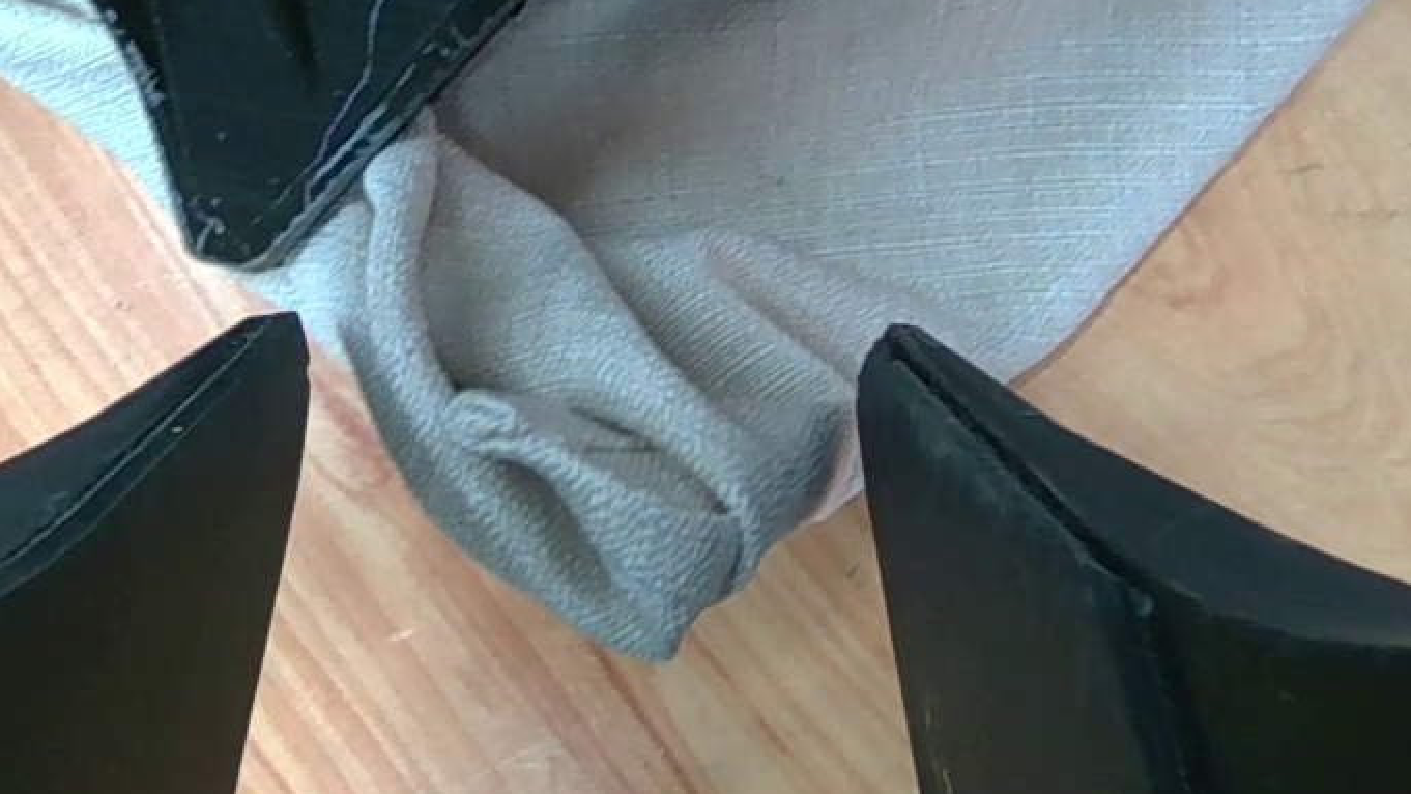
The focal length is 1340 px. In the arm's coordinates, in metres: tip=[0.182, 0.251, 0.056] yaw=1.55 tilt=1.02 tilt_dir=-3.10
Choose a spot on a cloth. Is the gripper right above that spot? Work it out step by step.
Cloth: at (856, 108)
Going straight down, the gripper lands at: (594, 362)
Error right in the picture: about 0.036 m
Error up in the picture: about 0.036 m
Picture right, in the arm's axes = (cos(yaw), sin(yaw)) = (cos(1.55), sin(1.55)) = (0.021, 1.000)
Picture up, in the arm's axes = (-sin(yaw), cos(yaw)) = (-1.000, 0.021)
Move = error right * picture right + error up * picture up = 0.036 * (0.021, 1.000) + 0.036 * (-1.000, 0.021) = (-0.035, 0.037) m
Goal = tip + move = (0.182, 0.251) + (-0.035, 0.037) = (0.147, 0.288) m
Length of the move = sqrt((-0.035)^2 + 0.037^2) = 0.051 m
Lined up (within 0.02 m)? 0.051 >= 0.02, so no
